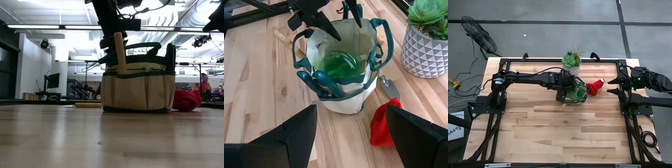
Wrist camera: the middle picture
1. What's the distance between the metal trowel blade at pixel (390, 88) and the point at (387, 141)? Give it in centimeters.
15.3 cm
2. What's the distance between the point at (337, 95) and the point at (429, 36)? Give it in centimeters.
22.1 cm
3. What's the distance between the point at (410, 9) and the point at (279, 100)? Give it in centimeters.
39.3 cm
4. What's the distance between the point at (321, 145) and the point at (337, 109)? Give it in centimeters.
8.9 cm
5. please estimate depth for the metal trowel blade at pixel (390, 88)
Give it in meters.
0.386 m
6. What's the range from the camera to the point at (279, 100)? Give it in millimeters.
423 mm
